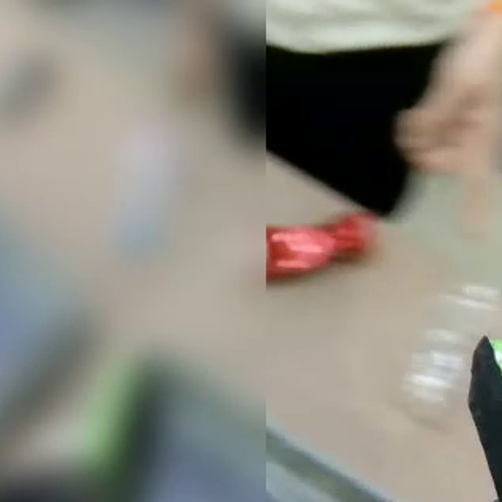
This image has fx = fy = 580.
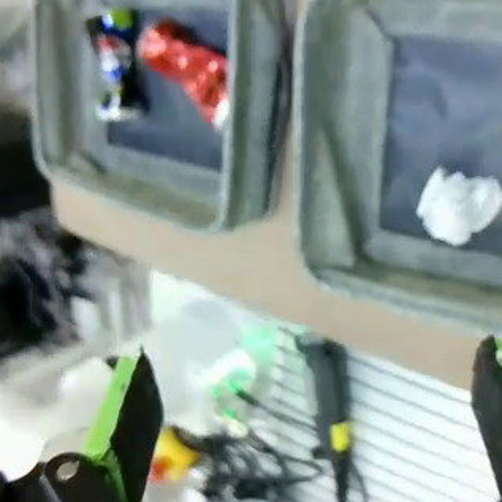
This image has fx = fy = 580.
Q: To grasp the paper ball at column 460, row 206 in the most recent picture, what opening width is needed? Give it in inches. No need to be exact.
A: 2 inches
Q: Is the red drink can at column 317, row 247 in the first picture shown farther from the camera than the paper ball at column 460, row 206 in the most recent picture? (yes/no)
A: yes
